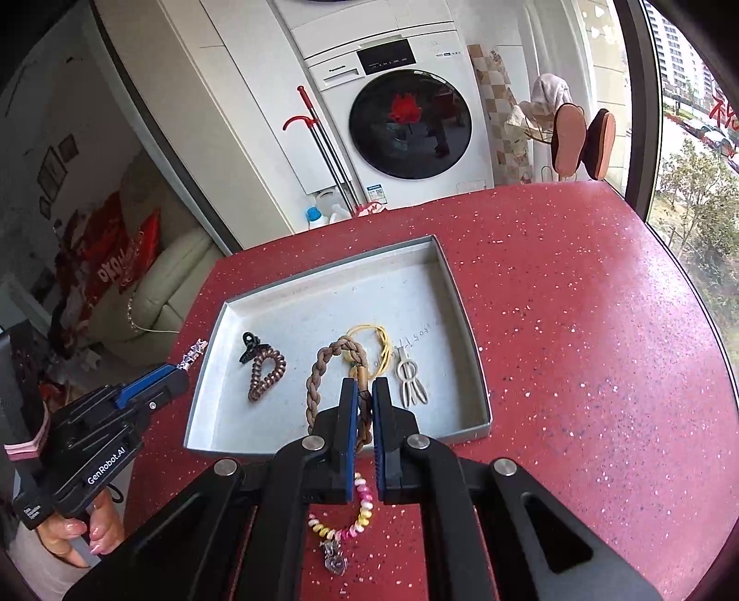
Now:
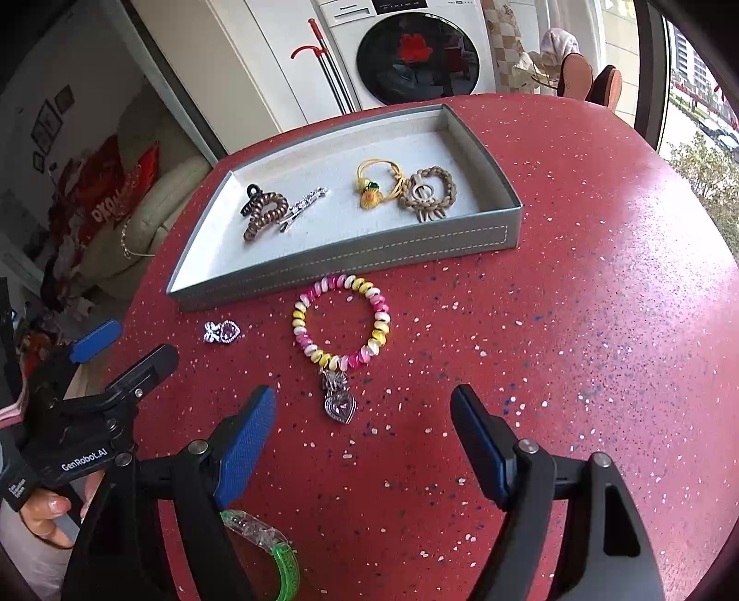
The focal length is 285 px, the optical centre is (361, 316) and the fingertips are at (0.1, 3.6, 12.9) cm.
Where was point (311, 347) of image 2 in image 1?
[313, 521]
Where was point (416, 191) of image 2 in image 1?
[401, 367]
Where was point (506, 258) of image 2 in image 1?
[477, 446]
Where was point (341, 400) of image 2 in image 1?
[336, 560]
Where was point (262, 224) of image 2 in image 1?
[263, 390]
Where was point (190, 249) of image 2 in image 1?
[198, 398]
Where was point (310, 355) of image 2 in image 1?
[312, 527]
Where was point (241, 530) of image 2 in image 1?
out of view
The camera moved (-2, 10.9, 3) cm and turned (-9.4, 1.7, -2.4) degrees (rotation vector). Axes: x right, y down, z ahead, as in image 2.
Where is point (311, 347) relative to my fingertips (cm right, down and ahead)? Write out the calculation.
Same point in image 1: (313, 521)
Lens distortion: too large to triangulate
Estimated depth ≈ 17.0 cm
Right of the camera = (x - centre x) * depth / focal length = (311 - 361) * 17.0 / 285 = -3.0 cm
Down from the camera = (y - centre y) * depth / focal length = (347 - 316) * 17.0 / 285 = 1.8 cm
Offset = (right, down, depth) - fingertips = (-3.0, 1.8, 17.0) - (0.1, 3.6, 12.9) = (-3.1, -1.8, 4.1) cm
Between the fingers? no
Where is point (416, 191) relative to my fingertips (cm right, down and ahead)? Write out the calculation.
Same point in image 1: (401, 367)
Lens distortion: too large to triangulate
Estimated depth ≈ 21.9 cm
Right of the camera ≈ 4.6 cm
Down from the camera ≈ -10.4 cm
Offset = (right, down, depth) - fingertips = (4.6, -10.4, 21.9) - (0.1, 3.6, 12.9) = (4.5, -14.0, 9.0) cm
Between the fingers? no
